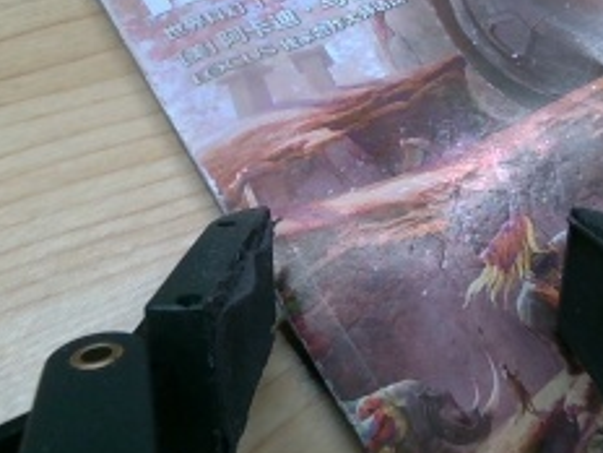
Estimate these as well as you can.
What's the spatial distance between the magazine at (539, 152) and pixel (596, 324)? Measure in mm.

That's roughly 45 millimeters.

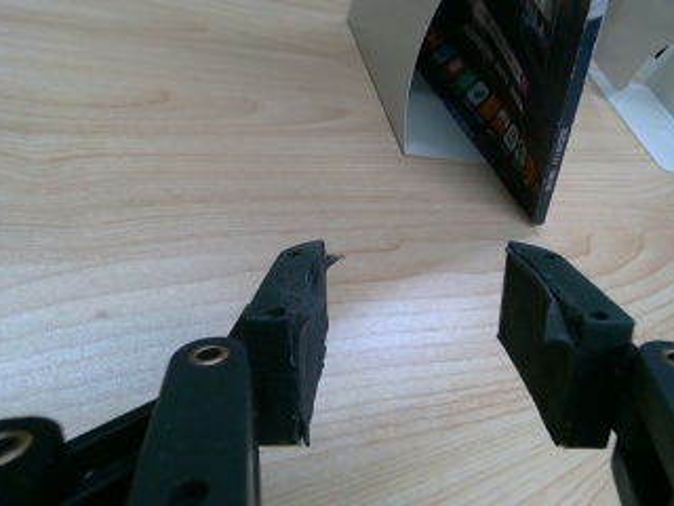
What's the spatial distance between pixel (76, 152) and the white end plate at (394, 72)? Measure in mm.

That's roughly 165 millimeters.

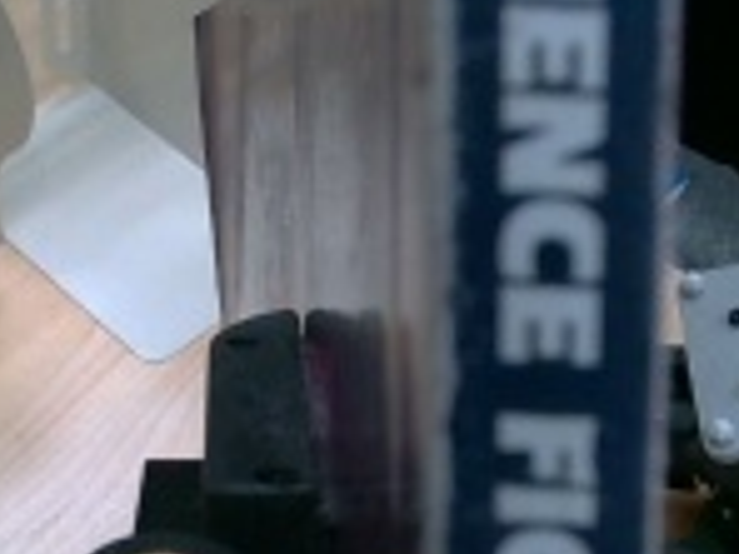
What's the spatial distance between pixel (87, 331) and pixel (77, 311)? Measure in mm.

That's roughly 10 millimeters.

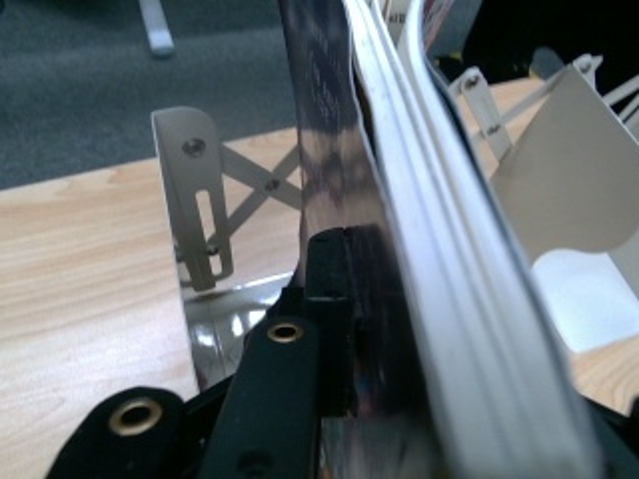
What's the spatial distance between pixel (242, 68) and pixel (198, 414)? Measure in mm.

That's roughly 1452 millimeters.

